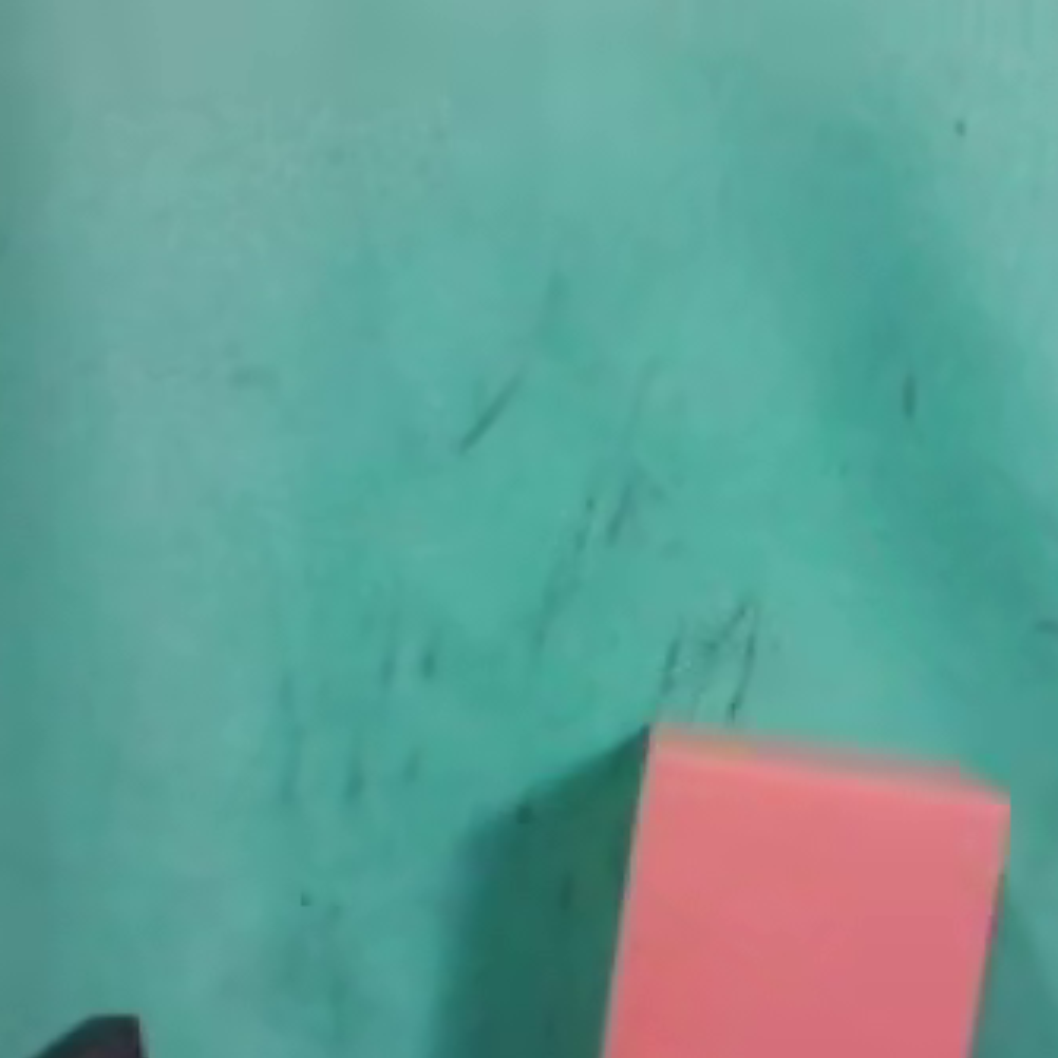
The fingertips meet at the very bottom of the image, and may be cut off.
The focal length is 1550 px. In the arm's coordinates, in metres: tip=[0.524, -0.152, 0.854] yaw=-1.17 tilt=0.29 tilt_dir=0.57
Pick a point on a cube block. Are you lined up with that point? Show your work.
Cube block: at (806, 942)
Spot straight below the gripper: (651, 978)
Offset right in the picture ≈ 0.013 m
Offset up in the picture ≈ 0.002 m
Picture right, in the arm's axes = (cos(yaw), sin(yaw)) = (cos(-1.17), sin(-1.17)) = (0.390, -0.921)
Picture up, in the arm's axes = (-sin(yaw), cos(yaw)) = (0.921, 0.390)
Move = offset right * picture right + offset up * picture up = 0.013 * (0.390, -0.921) + 0.002 * (0.921, 0.390) = (0.007, -0.011) m
Goal = tip + move = (0.524, -0.152) + (0.007, -0.011) = (0.531, -0.163) m
Length of the move = sqrt(0.007^2 + (-0.011)^2) = 0.013 m
Lined up (within 0.02 m)? 0.013 < 0.02, so yes
